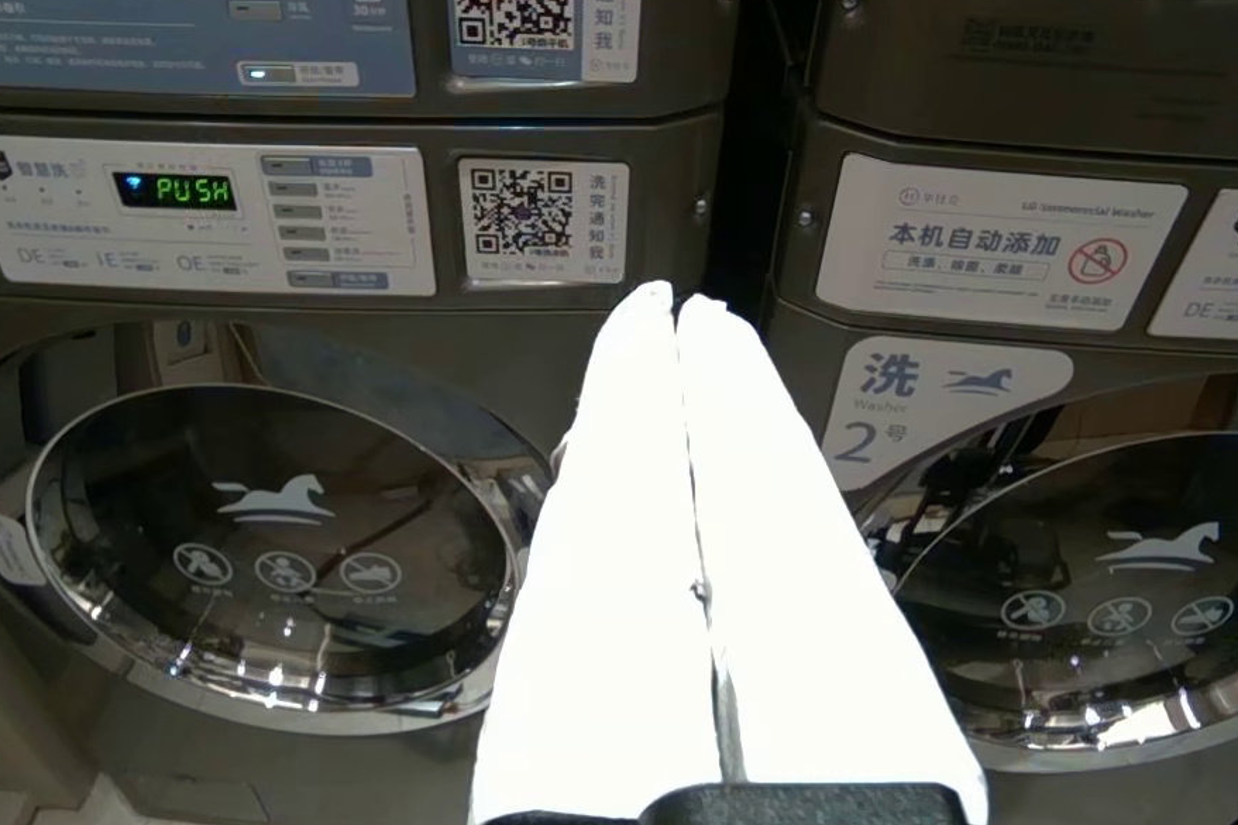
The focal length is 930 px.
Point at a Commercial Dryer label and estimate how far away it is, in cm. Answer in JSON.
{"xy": [993, 246], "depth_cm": 55.6}
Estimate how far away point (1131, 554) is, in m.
0.757
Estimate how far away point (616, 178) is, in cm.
55.0
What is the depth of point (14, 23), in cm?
48.7
